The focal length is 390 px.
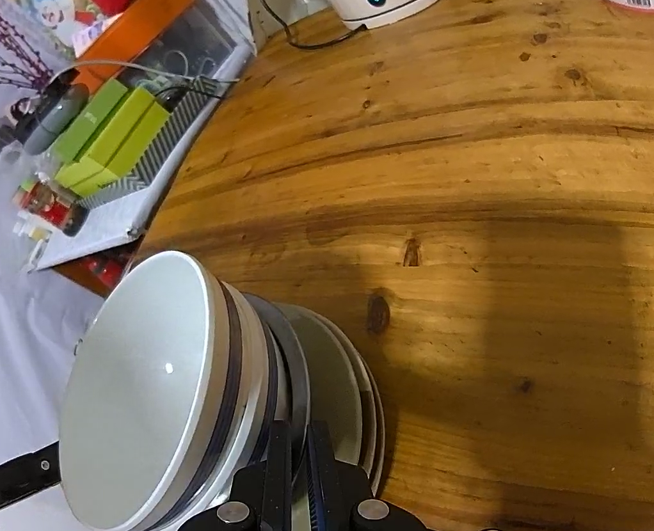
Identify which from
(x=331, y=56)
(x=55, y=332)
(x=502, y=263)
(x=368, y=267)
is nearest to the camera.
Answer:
(x=502, y=263)

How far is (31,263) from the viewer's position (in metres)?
0.85

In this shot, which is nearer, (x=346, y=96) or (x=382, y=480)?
(x=382, y=480)

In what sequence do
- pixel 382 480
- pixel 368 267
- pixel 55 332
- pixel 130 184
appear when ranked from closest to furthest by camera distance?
1. pixel 382 480
2. pixel 368 267
3. pixel 130 184
4. pixel 55 332

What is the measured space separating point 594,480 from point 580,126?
0.637ft

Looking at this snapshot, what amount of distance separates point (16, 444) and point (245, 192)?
3.632ft

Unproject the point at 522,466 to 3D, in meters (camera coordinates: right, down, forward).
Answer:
(0.081, 0.076, 0.129)

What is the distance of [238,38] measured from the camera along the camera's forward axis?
0.71m

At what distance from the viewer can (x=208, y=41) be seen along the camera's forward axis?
0.67 m

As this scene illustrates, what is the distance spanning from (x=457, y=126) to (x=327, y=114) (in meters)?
0.14

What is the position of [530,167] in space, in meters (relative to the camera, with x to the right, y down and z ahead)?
(0.117, -0.060, 0.201)

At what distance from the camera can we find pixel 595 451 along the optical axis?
0.12 m

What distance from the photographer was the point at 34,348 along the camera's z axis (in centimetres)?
90.5

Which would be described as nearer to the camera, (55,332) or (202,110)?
(202,110)

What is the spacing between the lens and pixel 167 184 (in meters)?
0.54

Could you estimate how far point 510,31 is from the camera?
280mm

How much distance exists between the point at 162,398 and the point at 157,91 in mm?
614

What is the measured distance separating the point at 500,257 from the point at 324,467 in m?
0.14

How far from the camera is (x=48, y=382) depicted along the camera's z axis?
929 mm

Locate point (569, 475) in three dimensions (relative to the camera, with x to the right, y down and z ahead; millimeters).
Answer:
(98, 76, 116)

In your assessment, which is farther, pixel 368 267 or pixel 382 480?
pixel 368 267

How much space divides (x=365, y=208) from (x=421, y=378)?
120 mm

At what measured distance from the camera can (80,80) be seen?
1.866 ft
